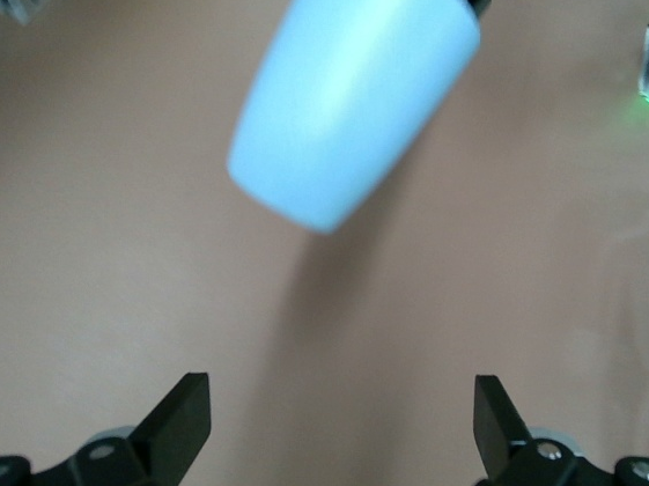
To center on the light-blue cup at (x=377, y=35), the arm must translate right.
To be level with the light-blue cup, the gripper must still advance 1.9 in.
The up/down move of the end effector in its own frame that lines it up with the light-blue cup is 5.5 in up.
